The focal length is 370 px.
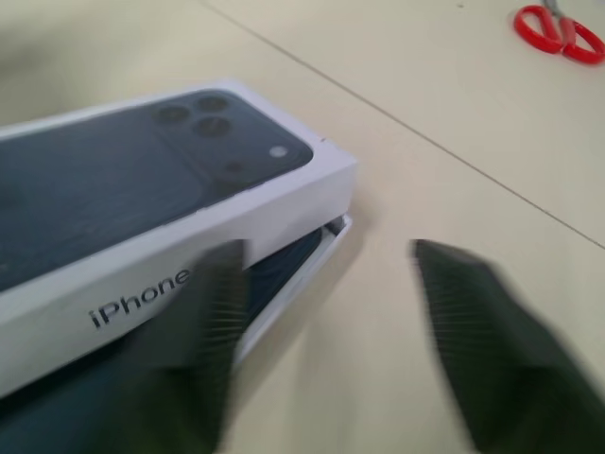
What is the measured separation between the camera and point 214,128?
0.153 meters

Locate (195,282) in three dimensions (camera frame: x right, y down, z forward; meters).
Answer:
(-0.021, 0.011, 0.076)

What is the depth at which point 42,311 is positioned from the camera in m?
0.090

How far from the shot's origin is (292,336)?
151 millimetres

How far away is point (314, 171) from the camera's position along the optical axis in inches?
5.46

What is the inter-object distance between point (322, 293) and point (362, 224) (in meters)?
0.046

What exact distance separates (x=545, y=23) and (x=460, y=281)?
41.7 cm

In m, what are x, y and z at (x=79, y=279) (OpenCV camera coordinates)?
(-0.055, 0.013, 0.093)

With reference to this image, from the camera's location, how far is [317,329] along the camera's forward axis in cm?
15.4

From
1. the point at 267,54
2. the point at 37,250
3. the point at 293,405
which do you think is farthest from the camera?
the point at 267,54

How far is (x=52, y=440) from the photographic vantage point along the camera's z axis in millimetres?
99

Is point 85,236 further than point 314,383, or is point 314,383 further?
point 314,383

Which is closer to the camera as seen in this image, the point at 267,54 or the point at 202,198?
the point at 202,198

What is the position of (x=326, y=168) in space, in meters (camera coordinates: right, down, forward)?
(0.011, -0.022, 0.142)

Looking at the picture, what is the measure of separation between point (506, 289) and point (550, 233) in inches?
6.91

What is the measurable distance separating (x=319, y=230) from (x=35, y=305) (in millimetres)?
105

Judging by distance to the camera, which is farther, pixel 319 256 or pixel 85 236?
pixel 319 256

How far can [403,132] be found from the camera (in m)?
0.245

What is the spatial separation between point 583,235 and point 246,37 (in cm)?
26.6

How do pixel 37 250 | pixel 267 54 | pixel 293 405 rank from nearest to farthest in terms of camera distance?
pixel 37 250
pixel 293 405
pixel 267 54

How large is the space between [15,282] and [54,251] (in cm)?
1.1

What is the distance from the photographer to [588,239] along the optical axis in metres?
0.217

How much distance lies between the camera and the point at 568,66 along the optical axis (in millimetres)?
347
